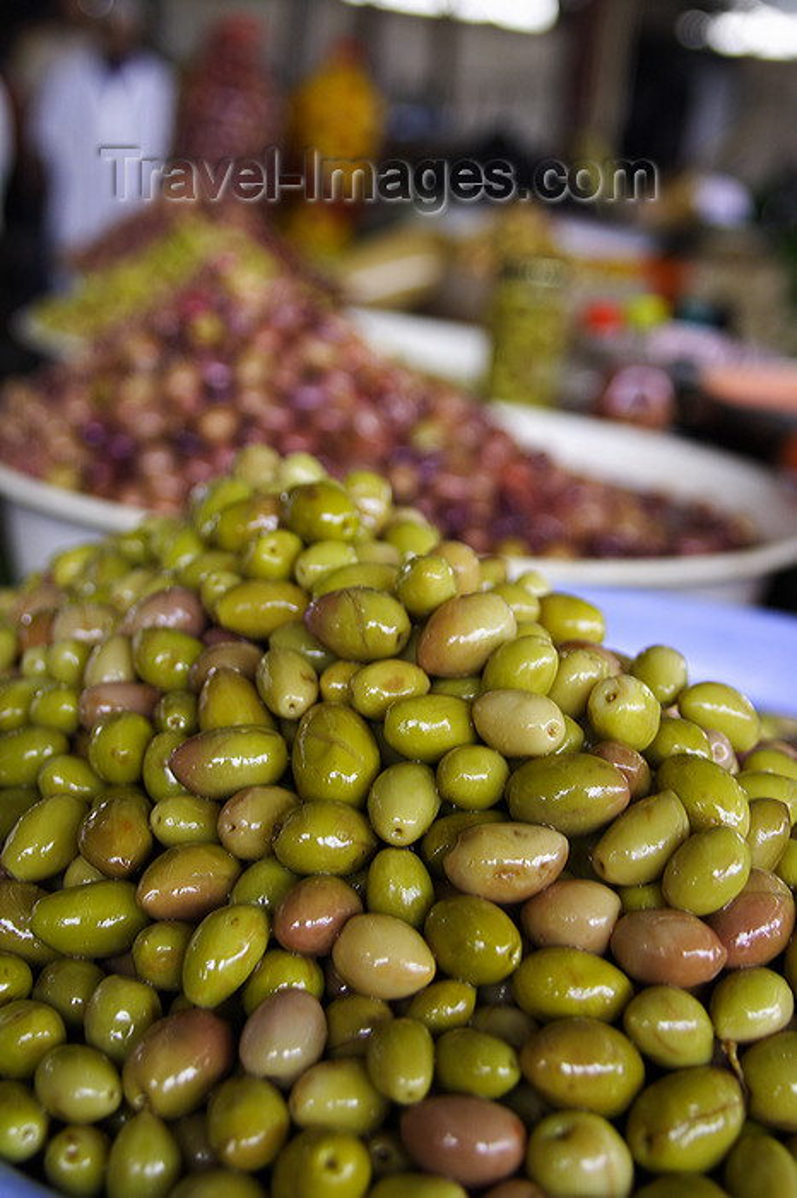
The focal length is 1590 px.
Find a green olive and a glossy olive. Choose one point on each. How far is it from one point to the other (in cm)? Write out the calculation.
Green olive: at (505, 859), depth: about 31.4 cm
Glossy olive: at (584, 1067), depth: about 30.7 cm
Offset in the image plane: about 4.2 cm
Depth offset = 31.4 - 30.7 = 0.7 cm
Distance = sqrt(offset in the image plane^2 + depth offset^2) = sqrt(4.2^2 + 0.7^2) = 4.3 cm
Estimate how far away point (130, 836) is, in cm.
31.9
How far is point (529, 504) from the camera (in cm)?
41.4
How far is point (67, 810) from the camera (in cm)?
32.3
